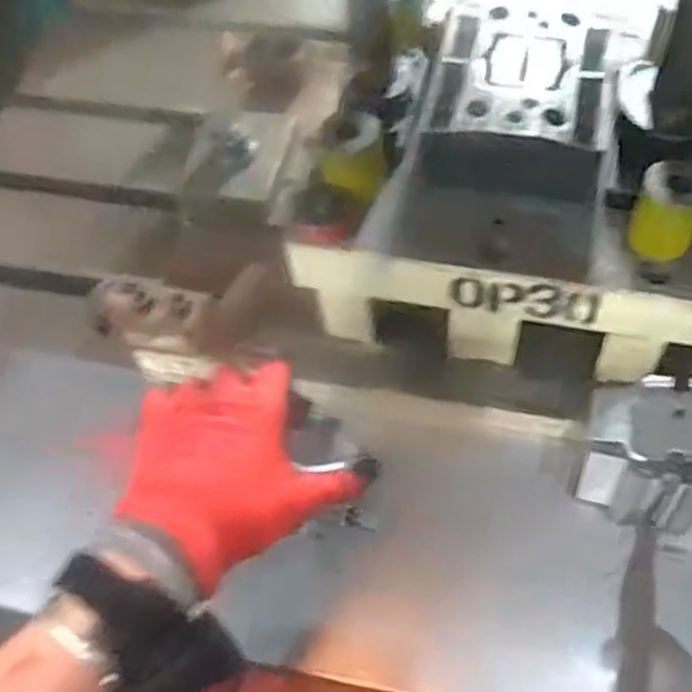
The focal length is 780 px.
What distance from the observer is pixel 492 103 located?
1.672 feet

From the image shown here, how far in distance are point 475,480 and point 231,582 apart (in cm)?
19.1

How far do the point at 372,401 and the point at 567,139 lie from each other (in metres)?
0.235

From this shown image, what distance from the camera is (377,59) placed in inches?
21.47

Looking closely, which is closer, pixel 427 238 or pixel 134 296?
pixel 427 238

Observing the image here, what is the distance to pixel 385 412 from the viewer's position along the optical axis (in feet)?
1.947

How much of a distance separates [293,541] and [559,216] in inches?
11.52

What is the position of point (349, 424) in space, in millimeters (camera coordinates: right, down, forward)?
(3, 59, 589)

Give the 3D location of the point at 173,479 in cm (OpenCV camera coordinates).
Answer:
(-8.7, 6.8, 40.0)

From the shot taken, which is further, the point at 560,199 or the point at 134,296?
the point at 134,296

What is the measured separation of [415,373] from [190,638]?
28.1 cm

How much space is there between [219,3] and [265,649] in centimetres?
76.0

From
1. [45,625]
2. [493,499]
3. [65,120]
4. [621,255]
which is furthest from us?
[65,120]

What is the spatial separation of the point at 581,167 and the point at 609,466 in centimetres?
21.1

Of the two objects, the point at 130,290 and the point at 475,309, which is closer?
the point at 475,309

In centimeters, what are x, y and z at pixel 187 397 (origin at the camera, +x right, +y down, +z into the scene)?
(-8.9, 2.9, 44.1)

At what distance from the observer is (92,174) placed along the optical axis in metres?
0.845

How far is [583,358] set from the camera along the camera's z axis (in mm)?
569

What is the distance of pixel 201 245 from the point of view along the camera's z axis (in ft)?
2.182

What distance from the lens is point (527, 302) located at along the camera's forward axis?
1.696 ft

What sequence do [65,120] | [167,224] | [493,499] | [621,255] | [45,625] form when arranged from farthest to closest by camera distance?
1. [65,120]
2. [167,224]
3. [493,499]
4. [621,255]
5. [45,625]

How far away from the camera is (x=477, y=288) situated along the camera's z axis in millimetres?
521

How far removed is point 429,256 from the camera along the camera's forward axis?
52.1 centimetres
